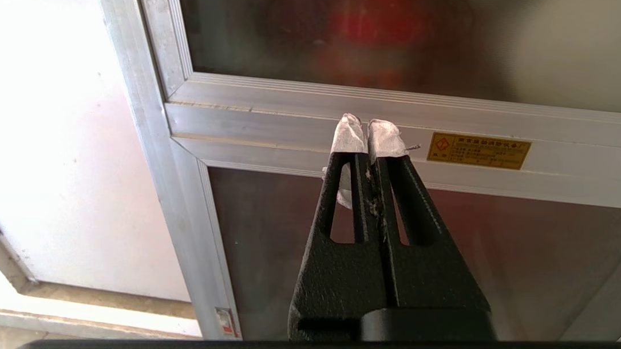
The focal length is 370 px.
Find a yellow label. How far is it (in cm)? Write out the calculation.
Location: (478, 150)
Edges: (430, 145), (526, 156)
Span in the image = sqrt((526 - 430)^2 + (156 - 145)^2) = 97 px
Actual span ≈ 9.2 cm
Depth = focal length * actual span / span in the image = 370 * 9.2 / 97 = 35.1 cm
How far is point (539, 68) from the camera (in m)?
0.316
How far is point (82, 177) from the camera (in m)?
0.762
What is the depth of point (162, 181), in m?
0.420
